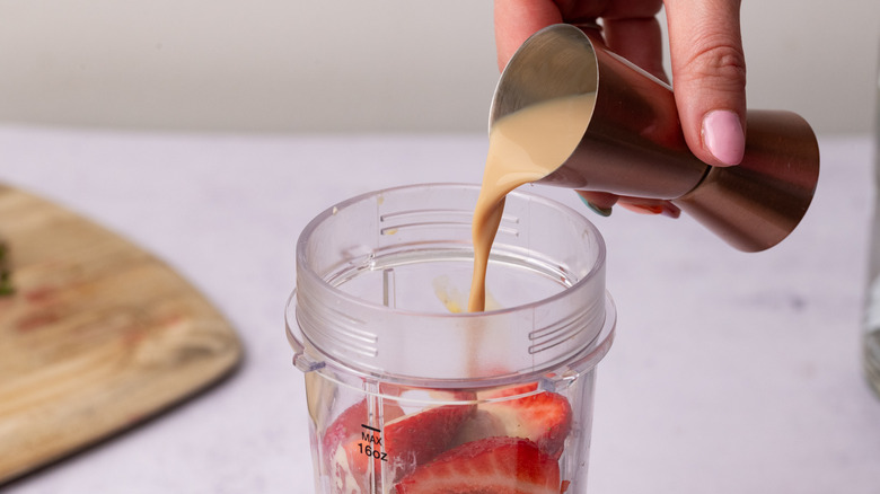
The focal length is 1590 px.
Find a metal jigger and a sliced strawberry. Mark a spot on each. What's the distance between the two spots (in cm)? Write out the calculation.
Metal jigger: pixel (659, 143), depth ≈ 49.8 cm
Sliced strawberry: pixel (535, 420), depth ≈ 49.9 cm
Gap across the image ≈ 9.5 cm
Depth gap = 49.9 − 49.8 = 0.1 cm
Total distance = √(gap across the image² + depth gap²) = √(9.5² + 0.1²) = 9.5 cm
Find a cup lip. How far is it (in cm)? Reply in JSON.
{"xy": [422, 382], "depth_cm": 47.8}
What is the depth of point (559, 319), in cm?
47.7
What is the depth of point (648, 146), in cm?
49.5
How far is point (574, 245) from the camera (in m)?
0.53
